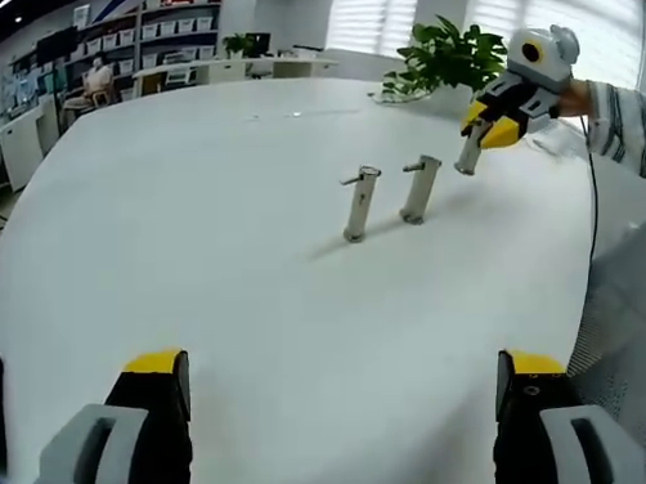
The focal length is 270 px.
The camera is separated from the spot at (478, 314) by 6.9 in.
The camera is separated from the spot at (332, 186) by 11.6 in.
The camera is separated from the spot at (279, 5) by 145.7 in.
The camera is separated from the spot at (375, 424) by 4.6 in.
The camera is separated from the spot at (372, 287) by 7.5 in.
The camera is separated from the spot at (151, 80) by 123.4 in.
